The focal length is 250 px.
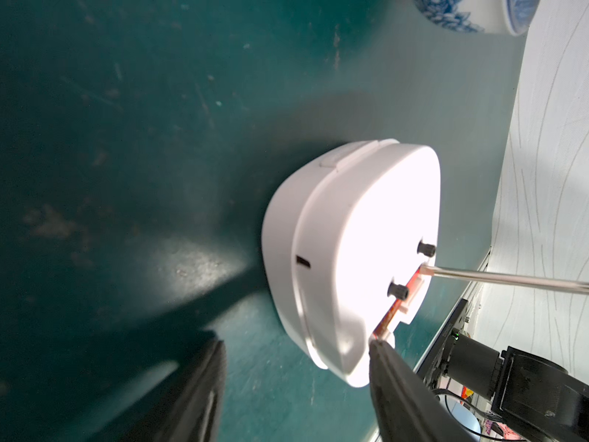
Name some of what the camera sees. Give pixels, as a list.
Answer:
- screwdriver [512,279]

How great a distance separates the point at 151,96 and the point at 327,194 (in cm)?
5.7

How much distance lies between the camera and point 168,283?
7.8 cm

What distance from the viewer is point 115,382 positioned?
0.074 m

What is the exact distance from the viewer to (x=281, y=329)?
119mm

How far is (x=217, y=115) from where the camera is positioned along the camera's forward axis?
77mm

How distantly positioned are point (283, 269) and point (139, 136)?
0.059m

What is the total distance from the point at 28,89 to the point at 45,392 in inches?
2.62

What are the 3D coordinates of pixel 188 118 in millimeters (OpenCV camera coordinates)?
(-31, -28, 71)

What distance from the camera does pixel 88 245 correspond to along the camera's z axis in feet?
0.204

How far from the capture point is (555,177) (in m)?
0.449

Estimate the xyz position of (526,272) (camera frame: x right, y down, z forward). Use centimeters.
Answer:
(50.0, 10.4, 52.8)

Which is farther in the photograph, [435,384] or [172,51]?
[435,384]

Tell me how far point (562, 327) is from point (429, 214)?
0.662m

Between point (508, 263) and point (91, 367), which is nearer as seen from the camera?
point (91, 367)

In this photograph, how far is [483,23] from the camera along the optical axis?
0.093m

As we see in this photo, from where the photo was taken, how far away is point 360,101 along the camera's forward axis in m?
0.124

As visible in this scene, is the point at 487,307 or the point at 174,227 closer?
the point at 174,227
